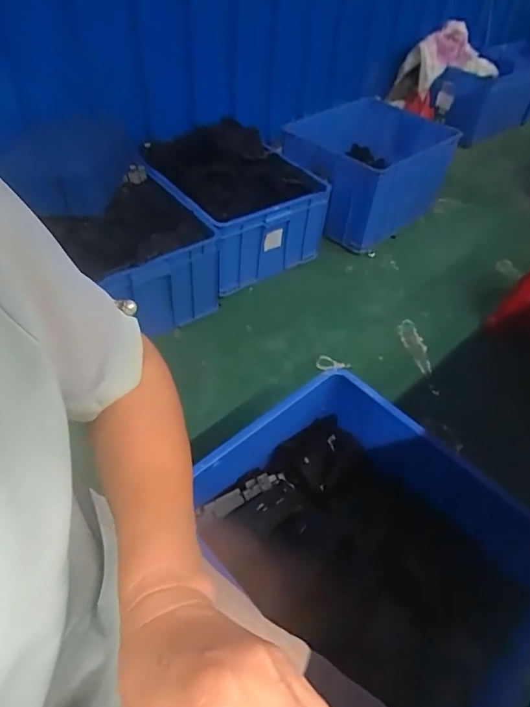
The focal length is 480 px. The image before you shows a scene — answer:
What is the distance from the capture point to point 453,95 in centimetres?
229.3

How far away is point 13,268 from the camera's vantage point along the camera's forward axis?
233 mm

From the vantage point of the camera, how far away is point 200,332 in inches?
61.00

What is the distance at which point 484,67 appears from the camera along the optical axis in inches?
87.75

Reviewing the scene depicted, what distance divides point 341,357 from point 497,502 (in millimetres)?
703

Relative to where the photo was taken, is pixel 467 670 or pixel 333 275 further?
pixel 333 275

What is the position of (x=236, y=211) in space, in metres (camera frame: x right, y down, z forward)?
(-0.084, -0.415, 1.397)

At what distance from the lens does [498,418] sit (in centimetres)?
124.8

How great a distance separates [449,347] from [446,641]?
91.6 centimetres

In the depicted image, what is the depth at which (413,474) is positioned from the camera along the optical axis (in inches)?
37.81

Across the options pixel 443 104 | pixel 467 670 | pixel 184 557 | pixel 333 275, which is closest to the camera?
pixel 184 557

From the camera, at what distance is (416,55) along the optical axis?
202.2 centimetres

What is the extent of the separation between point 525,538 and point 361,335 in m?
0.83

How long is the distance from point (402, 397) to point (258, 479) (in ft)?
2.04

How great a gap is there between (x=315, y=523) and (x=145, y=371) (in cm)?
68.7

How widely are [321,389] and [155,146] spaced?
0.99 meters

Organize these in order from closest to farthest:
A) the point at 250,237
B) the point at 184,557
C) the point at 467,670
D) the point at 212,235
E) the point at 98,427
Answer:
the point at 184,557 < the point at 98,427 < the point at 467,670 < the point at 212,235 < the point at 250,237

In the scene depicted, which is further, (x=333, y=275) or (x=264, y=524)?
(x=333, y=275)

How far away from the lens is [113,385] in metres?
0.34

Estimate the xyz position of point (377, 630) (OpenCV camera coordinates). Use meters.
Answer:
(0.206, 0.508, 0.879)

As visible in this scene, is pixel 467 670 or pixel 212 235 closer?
pixel 467 670

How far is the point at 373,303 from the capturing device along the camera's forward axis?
1.67 metres

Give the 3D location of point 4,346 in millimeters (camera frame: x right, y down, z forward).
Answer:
(-128, -4, 235)
